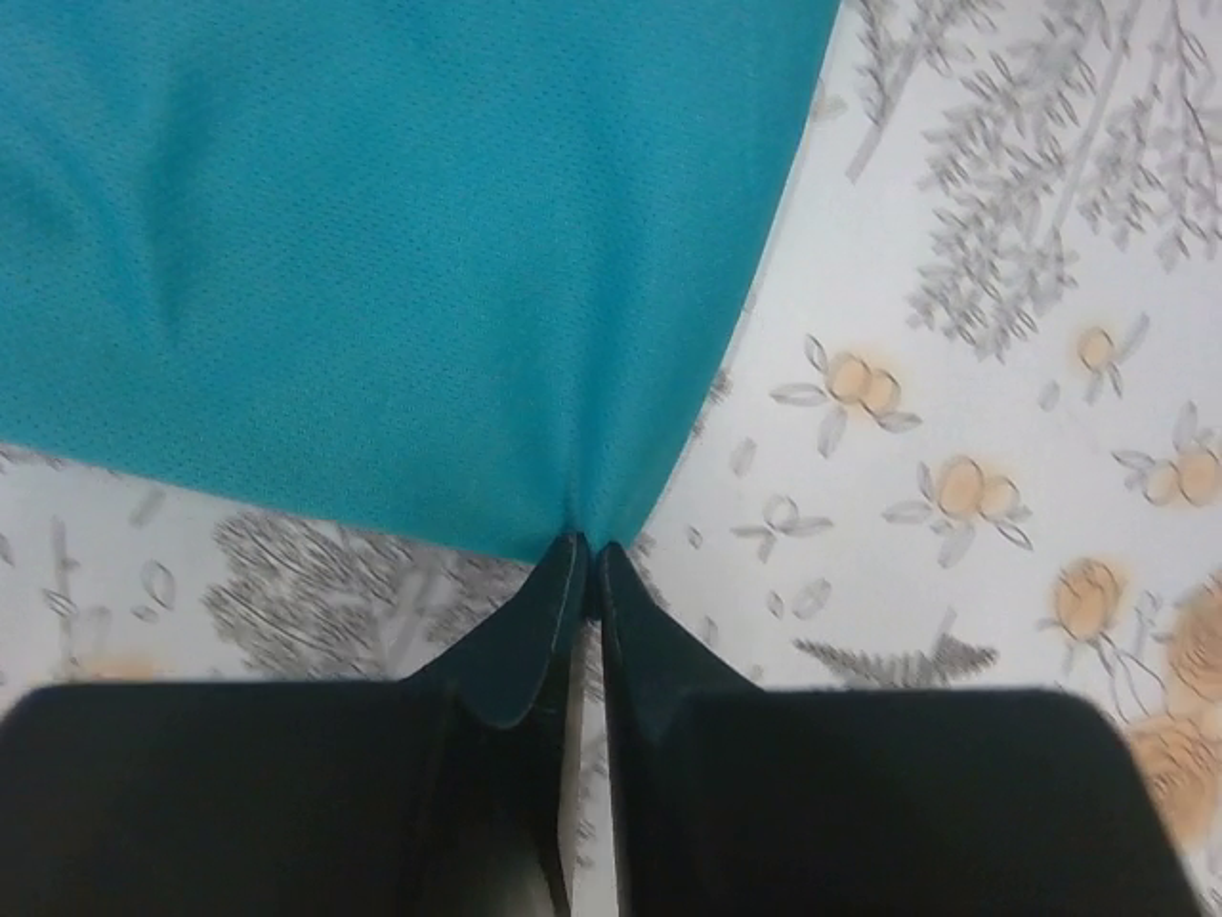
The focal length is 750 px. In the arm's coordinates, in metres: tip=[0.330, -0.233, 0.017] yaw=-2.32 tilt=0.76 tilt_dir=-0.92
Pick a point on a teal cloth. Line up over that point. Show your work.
Teal cloth: at (388, 266)
Going straight down, the gripper lands at: (587, 552)
Error right in the image ≈ -0.037 m
Error up in the image ≈ 0.056 m
Image right, in the arm's axes = (cos(yaw), sin(yaw)) = (cos(-2.32), sin(-2.32)) = (-0.681, -0.732)
Image up, in the arm's axes = (-sin(yaw), cos(yaw)) = (0.732, -0.681)
Move = error right × image right + error up × image up = -0.037 × (-0.681, -0.732) + 0.056 × (0.732, -0.681) = (0.066, -0.011) m
New position = tip + move = (0.330, -0.233) + (0.066, -0.011) = (0.396, -0.244) m
Length of the move = √(0.066² + (-0.011)²) = 0.067 m
Lined up already (within 0.02 m)? 0.067 ≥ 0.02, so no
